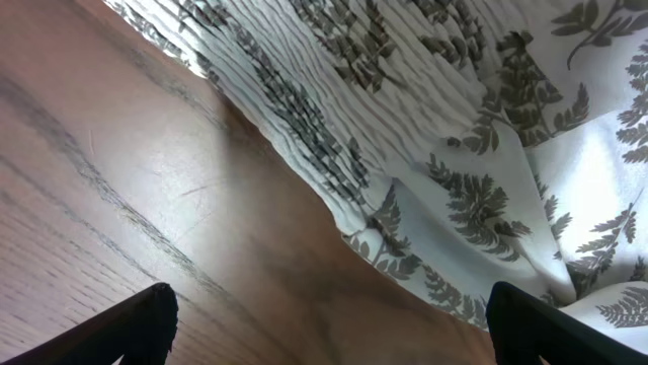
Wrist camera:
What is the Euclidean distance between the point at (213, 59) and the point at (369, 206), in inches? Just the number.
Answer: 3.5
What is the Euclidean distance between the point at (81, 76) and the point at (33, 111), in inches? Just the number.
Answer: 1.0
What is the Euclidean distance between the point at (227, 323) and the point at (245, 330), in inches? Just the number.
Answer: 0.4
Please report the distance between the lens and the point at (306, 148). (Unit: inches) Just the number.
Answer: 5.5
